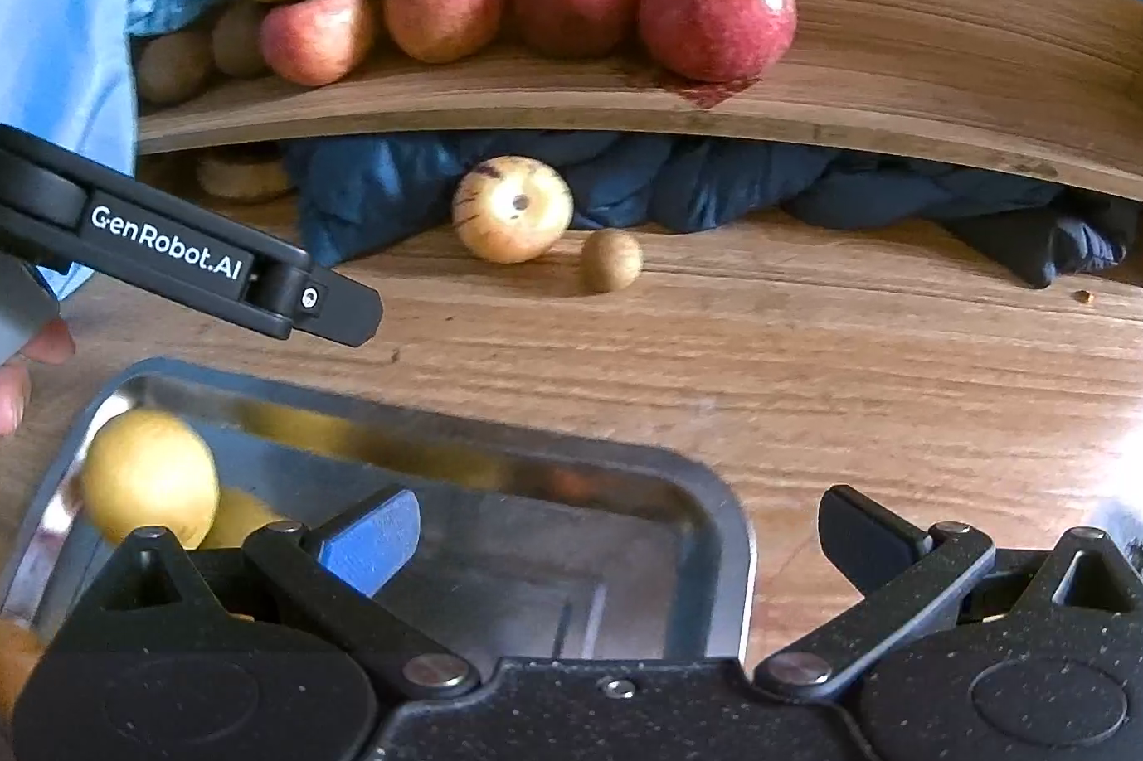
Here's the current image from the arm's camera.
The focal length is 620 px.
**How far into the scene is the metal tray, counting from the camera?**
188mm.

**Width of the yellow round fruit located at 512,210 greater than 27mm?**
Yes.

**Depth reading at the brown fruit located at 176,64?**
287mm.

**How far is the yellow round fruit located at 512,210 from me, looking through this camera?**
254mm.

